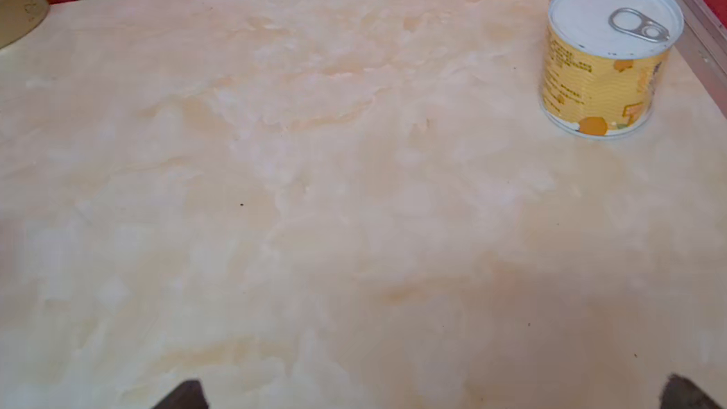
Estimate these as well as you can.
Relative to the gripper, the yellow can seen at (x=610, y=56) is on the right.
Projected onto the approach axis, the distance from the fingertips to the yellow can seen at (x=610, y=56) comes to 187 millimetres.
